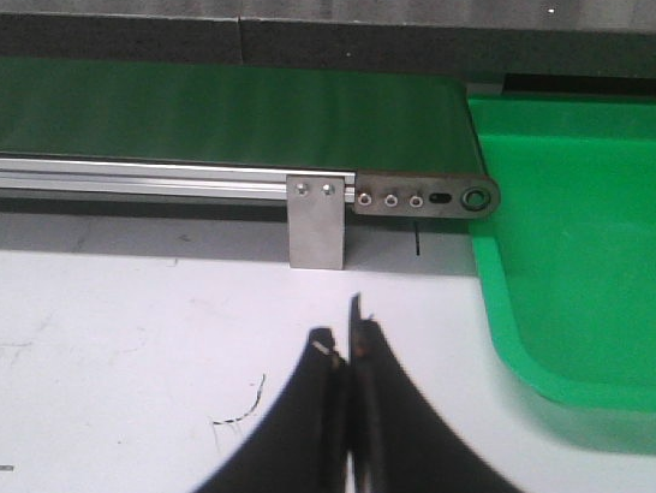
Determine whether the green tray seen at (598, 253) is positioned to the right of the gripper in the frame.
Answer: yes
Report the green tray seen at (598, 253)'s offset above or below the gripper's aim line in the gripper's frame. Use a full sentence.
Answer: For the arm to point straight at the green tray seen at (598, 253), its up/down shift in gripper coordinates is 90 millimeters down.
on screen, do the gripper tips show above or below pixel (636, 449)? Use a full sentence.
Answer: The gripper tips appear above pixel (636, 449) in the picture.
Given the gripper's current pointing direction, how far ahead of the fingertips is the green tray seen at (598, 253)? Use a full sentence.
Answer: The gripper's remaining advance to be level with the green tray seen at (598, 253) is 252 millimeters.
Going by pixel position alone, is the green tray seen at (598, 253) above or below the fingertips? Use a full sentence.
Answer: The green tray seen at (598, 253) appears above the fingertips in the image.
